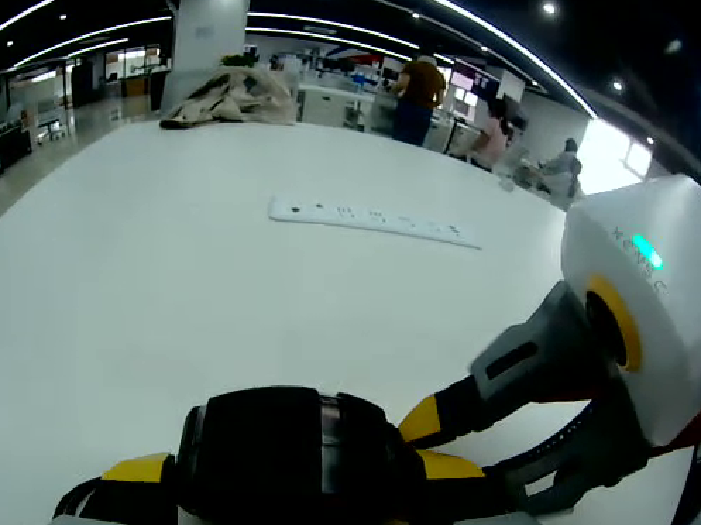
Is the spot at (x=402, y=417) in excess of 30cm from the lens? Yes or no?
No.
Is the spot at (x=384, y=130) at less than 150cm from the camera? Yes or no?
No.
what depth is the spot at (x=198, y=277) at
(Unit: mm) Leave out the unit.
223
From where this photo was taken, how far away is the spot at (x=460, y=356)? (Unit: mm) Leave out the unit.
230
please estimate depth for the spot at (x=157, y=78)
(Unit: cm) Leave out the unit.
383.4
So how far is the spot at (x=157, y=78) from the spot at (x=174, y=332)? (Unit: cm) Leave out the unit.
598.6
